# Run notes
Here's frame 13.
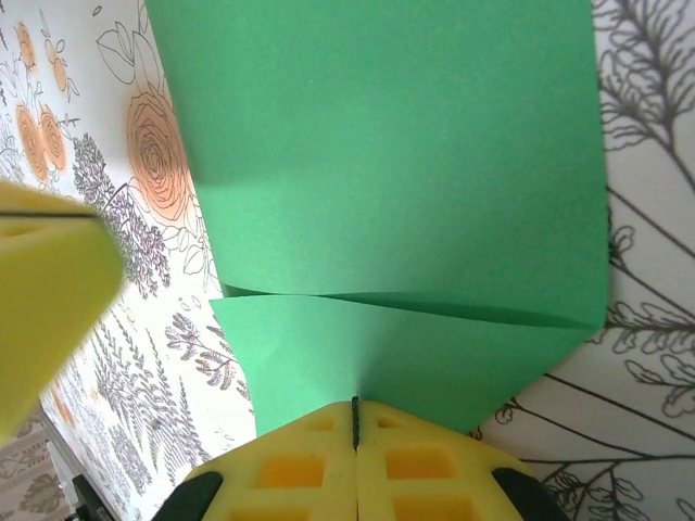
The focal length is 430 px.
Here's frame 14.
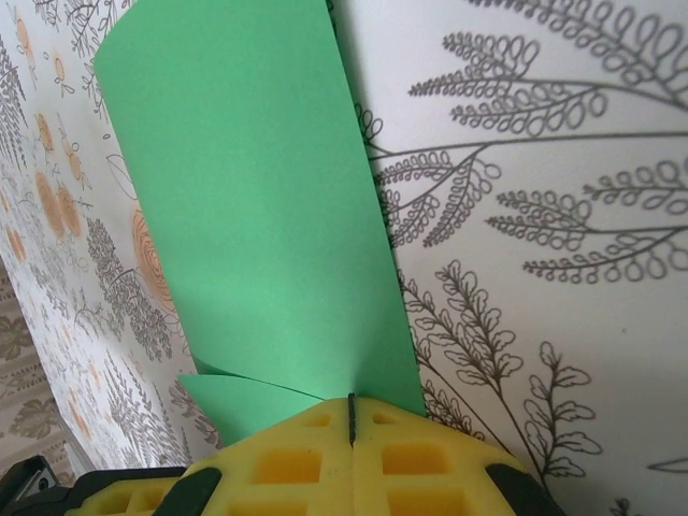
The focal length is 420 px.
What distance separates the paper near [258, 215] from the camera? That's 3.8 in.
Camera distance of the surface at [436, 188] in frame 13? The surface at [436, 188] in frame 13 sits about 2.6 in away.
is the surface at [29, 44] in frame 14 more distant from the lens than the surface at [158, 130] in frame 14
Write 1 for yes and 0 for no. 1
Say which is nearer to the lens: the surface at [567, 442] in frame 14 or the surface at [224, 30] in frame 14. That's the surface at [567, 442] in frame 14.
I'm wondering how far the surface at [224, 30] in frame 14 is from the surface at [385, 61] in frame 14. They're about 1.7 in apart.
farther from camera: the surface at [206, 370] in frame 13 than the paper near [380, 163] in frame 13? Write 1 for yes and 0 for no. 1
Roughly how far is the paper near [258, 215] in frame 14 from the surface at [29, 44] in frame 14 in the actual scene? They're about 6.6 in apart.
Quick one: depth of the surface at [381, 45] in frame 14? Looks like 2.5 in.
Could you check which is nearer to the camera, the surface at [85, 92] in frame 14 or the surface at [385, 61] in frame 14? The surface at [385, 61] in frame 14.
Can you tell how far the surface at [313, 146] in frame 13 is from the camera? The camera is 3.2 in from the surface at [313, 146] in frame 13.
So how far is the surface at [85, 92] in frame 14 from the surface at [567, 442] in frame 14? About 7.1 in apart.
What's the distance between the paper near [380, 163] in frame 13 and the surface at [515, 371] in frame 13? Just about 1.6 in.
